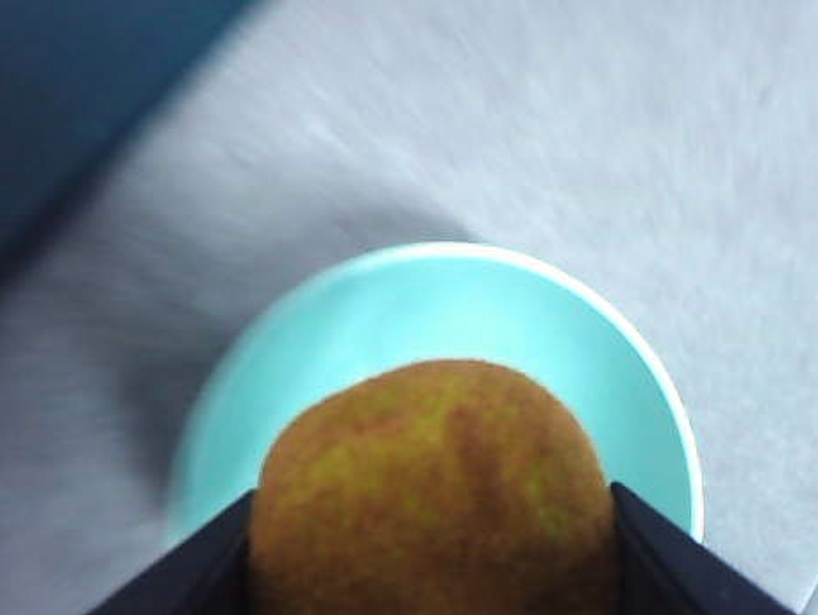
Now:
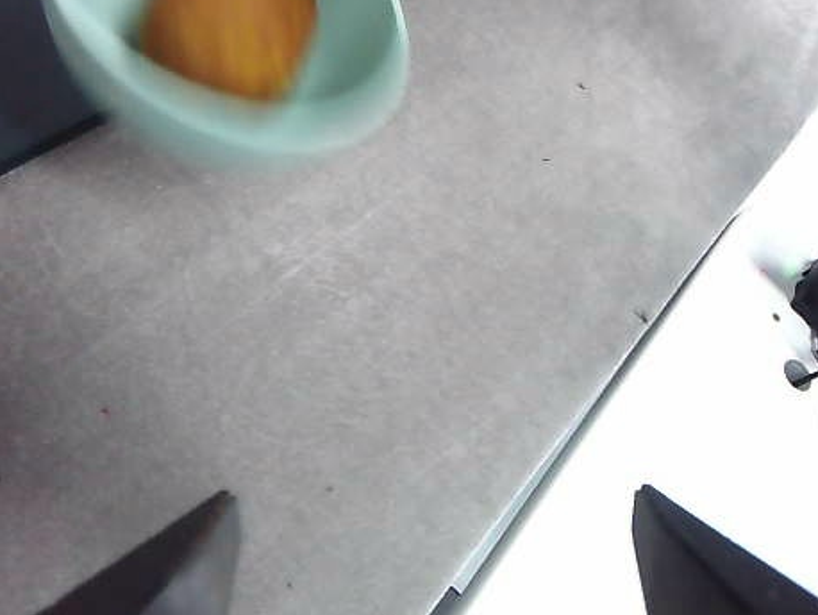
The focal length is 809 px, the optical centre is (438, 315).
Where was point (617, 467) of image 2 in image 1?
out of view
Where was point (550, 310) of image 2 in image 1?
[781, 385]
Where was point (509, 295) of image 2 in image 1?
[713, 377]
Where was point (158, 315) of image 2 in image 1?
hidden
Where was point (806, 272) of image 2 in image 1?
out of view
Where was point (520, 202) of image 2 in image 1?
[723, 196]
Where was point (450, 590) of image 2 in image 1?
out of view
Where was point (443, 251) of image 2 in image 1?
hidden
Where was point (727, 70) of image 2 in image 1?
out of view
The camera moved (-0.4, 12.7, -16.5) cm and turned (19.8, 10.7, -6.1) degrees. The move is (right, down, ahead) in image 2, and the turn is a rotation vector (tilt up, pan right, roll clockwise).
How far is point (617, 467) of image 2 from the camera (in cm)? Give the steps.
In image 1: out of view, so can't triangulate
Estimated depth ≈ 39.9 cm
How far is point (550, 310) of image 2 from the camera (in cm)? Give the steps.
In image 1: (781, 385)
Lens distortion: small
With the camera's turn undone = (781, 385) rotated by (-19.8, -10.7, 6.1) degrees = (613, 705)
Parallax in y = 705 − 310 = 395 px
Pixels from centre = 705 − 315 = 390 px
Depth = (focal length × move down − pixels from centre × move ahead) ÷ parallax = (809 × 12.7 − 390 × (-16.5)) ÷ 395 = (10274.3 − (-6435)) ÷ 395 = 16709.3 ÷ 395 = 42.3 cm
